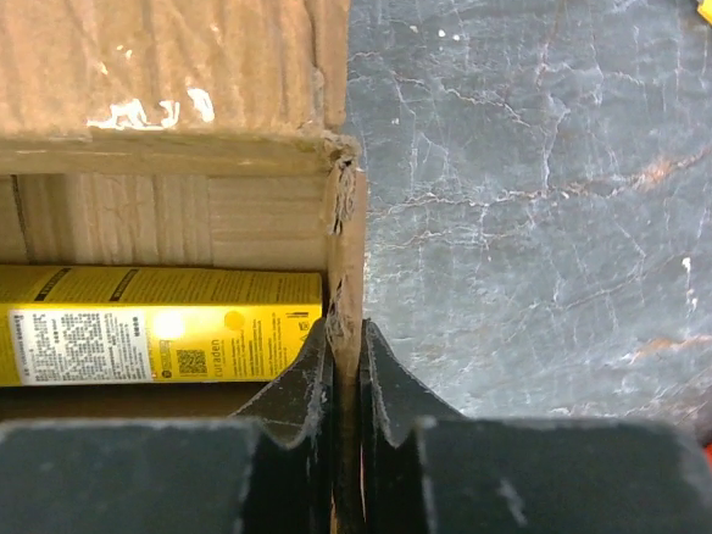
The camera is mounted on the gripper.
Estimate the true distance between the slim yellow carton at x=148, y=328 and pixel x=6, y=26.
=> 0.128 meters
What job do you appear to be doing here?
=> Gripping a cardboard box's edge or flap
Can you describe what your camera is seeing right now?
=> My gripper's dark fingers are around the edge of an open cardboard box with a printed yellow package inside, resting on a grey, cracked-looking surface.
I'd like the distance from the camera to the slim yellow carton at x=148, y=328.
=> Looks like 0.192 meters.
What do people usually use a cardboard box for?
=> It is normally used for storing, packing or shipping things.
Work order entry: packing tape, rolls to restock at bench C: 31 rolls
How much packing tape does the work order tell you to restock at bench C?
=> 31 rolls
